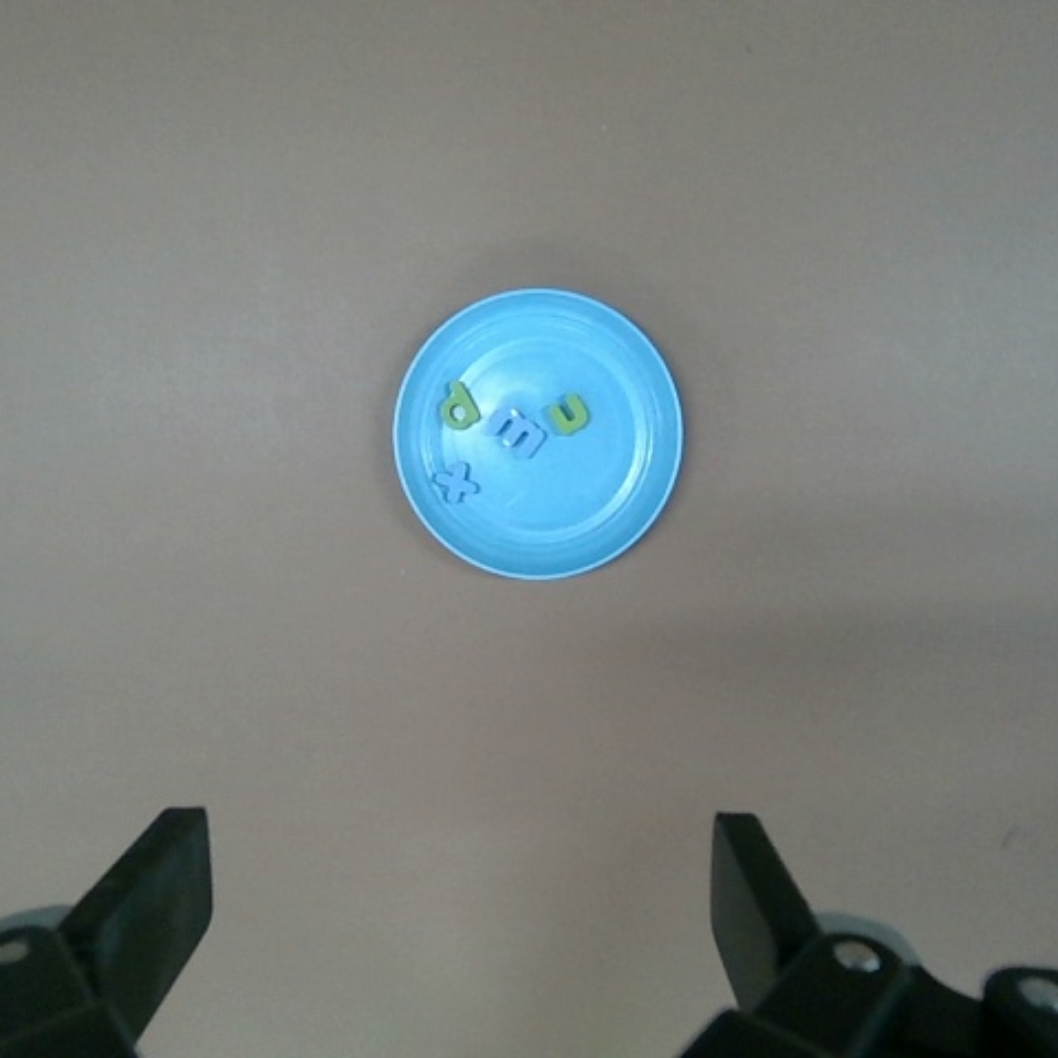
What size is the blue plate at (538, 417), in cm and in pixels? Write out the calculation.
True size ≈ 20.0 cm
Edges: (538, 289), (538, 578)
Apparent size = 578 - 289 = 289 px
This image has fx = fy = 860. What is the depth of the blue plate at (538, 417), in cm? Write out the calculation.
Distance from the camera = focal length · true size / apparent size = 860 · 20.0 / 289 = 59.5 cm
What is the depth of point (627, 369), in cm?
59.7
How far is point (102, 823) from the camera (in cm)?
66.1
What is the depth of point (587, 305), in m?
0.582
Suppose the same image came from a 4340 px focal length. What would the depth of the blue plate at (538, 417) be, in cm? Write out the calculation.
Distance from the camera = focal length · true size / apparent size = 4340 · 20.0 / 289 = 300.3 cm
